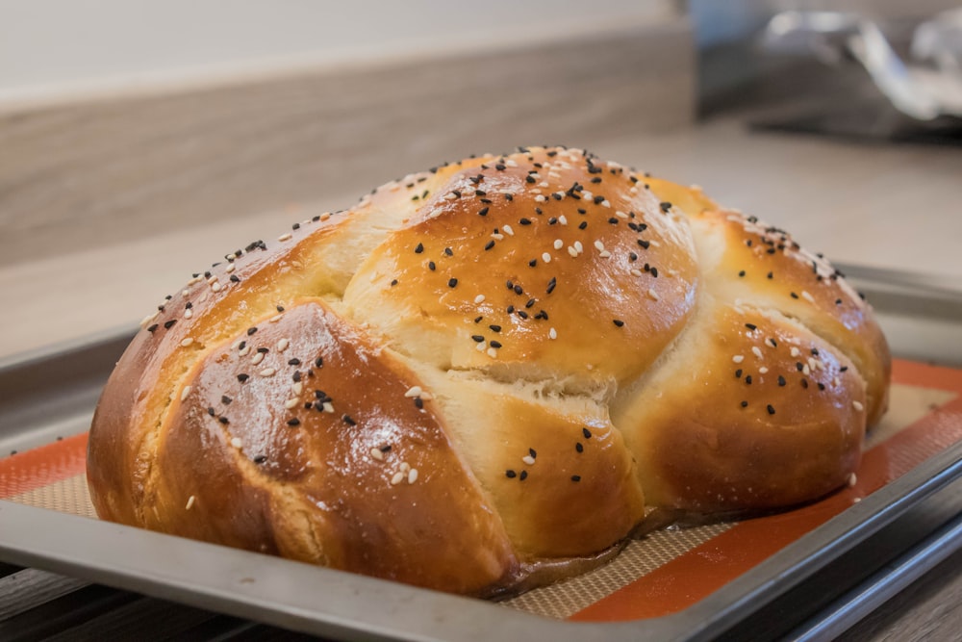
I'd like the distance from the camera to the shiny egg-washed crust at (492, 379). (Unit: centimetres) Roughly is fine.
Answer:
54 centimetres
